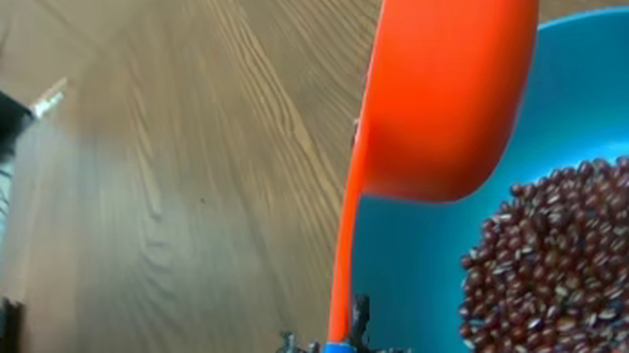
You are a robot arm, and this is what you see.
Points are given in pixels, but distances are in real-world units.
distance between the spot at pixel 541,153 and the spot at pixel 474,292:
69 millimetres
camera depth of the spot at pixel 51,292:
606 millimetres
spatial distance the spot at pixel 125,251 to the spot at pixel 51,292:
114 millimetres
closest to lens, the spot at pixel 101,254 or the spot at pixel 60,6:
The spot at pixel 101,254
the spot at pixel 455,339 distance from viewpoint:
245 millimetres
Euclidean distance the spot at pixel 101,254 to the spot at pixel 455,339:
427 millimetres
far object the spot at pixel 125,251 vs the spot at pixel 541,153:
The spot at pixel 125,251
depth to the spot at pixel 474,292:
252 millimetres
